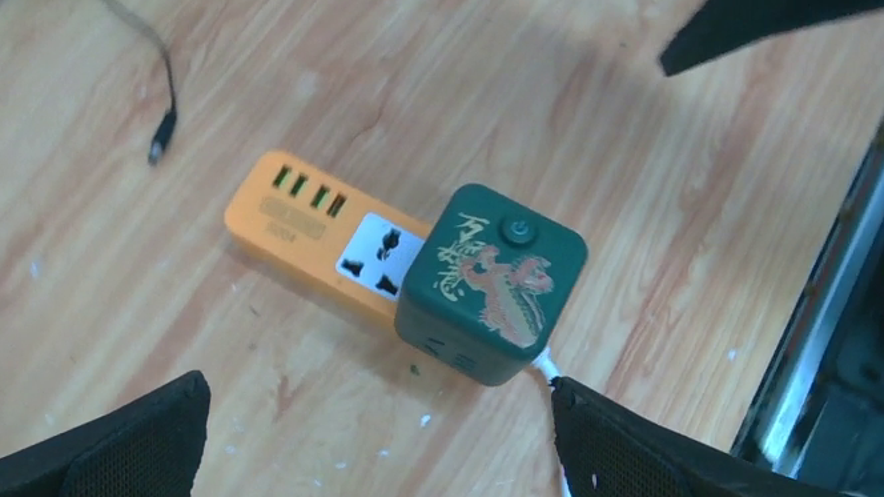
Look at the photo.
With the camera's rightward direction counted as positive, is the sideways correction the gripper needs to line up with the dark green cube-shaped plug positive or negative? positive
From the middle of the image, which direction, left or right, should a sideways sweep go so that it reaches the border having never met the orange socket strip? right
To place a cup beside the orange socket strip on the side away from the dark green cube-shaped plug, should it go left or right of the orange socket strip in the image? left
